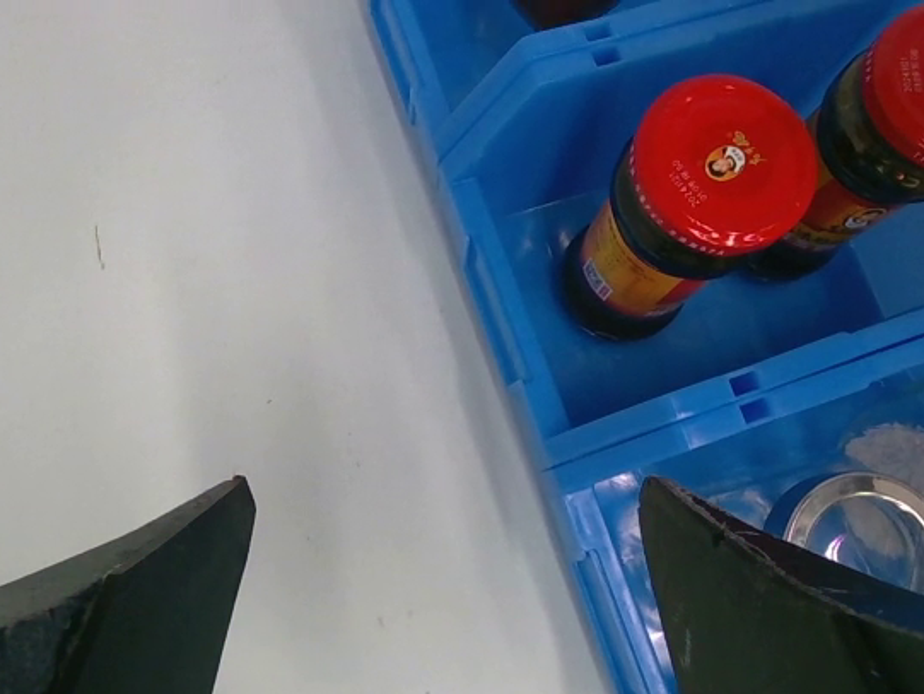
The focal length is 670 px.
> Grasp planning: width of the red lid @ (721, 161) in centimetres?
roughly 6.5 cm
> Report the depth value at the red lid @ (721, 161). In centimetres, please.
roughly 23.3 cm
